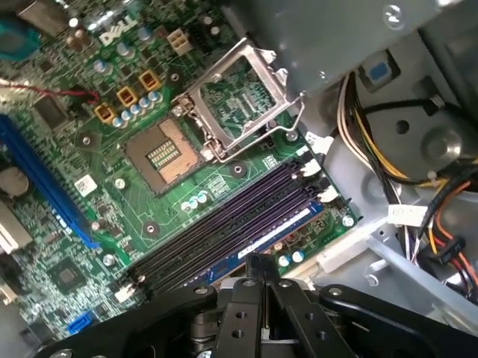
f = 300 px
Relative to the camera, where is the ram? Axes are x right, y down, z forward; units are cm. (1.0, 3.9, 20.3)
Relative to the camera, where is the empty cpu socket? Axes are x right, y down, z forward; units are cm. (-5.0, -2.1, 20.3)
